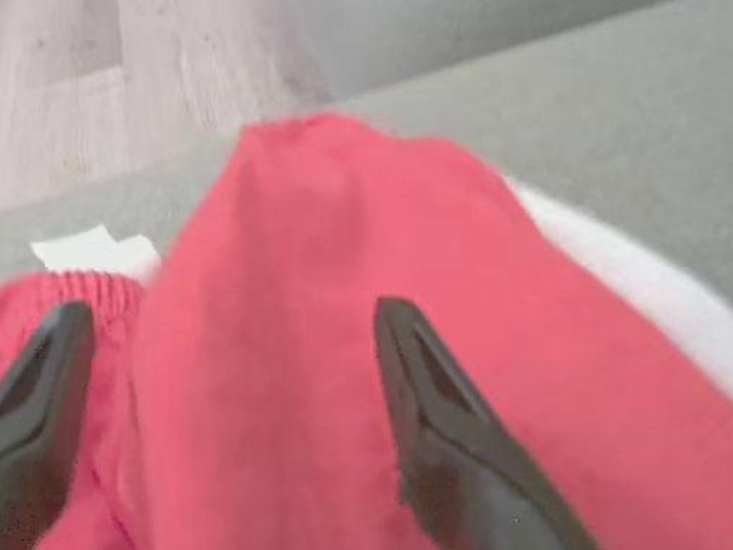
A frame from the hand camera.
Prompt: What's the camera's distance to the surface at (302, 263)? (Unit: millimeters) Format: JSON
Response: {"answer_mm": 131}

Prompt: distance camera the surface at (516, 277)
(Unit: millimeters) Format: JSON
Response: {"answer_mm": 136}

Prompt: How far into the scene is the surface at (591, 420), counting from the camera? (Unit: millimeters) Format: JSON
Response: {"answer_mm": 119}

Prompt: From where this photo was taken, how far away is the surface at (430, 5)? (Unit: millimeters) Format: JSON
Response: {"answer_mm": 505}

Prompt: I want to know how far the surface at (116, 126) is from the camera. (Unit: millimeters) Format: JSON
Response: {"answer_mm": 956}

